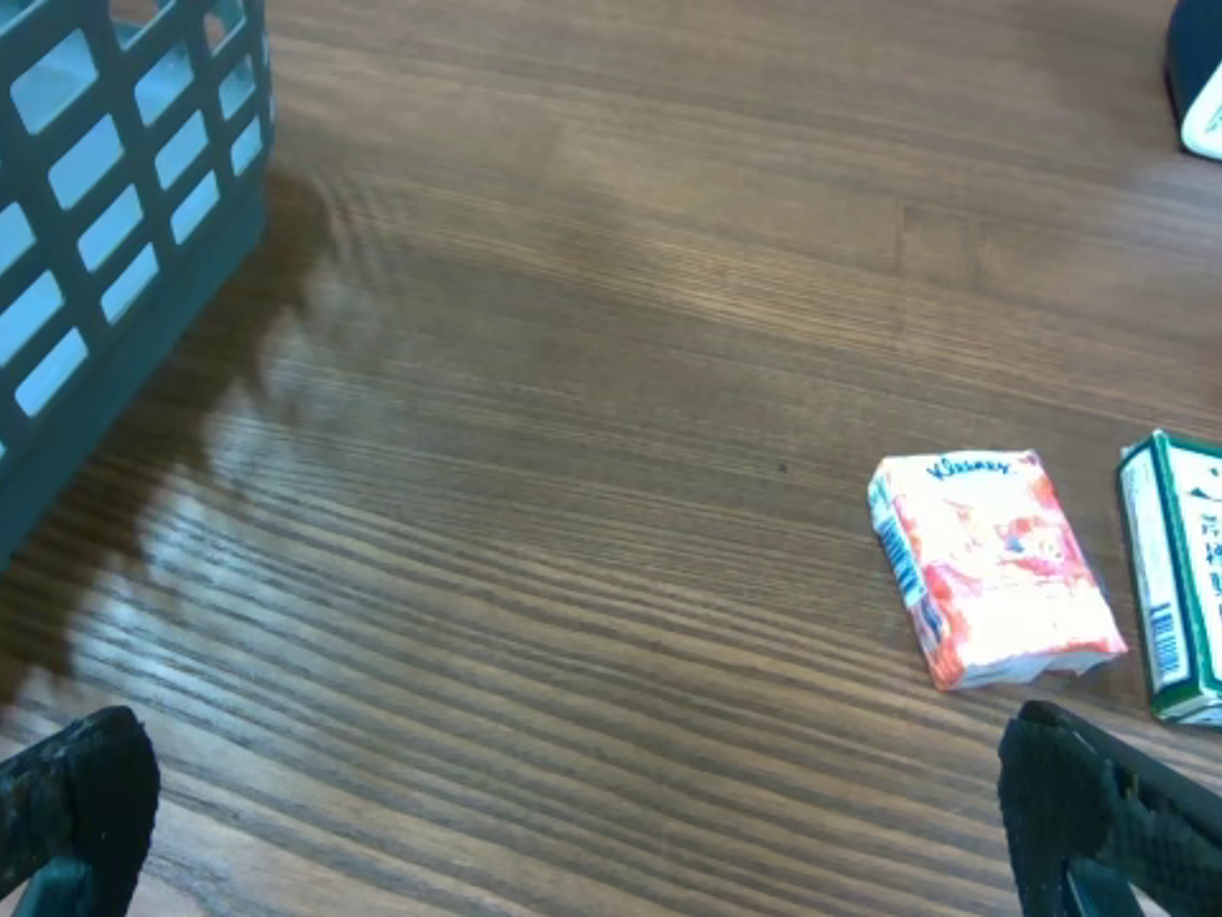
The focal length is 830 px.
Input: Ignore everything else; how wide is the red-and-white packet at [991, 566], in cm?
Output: It's about 5.4 cm across.
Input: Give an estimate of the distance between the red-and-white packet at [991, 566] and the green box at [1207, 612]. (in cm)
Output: Estimated: 6.9 cm.
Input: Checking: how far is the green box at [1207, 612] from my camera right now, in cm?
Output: The green box at [1207, 612] sits about 24.7 cm away.
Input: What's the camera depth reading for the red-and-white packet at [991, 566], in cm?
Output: Somewhere near 24.6 cm.
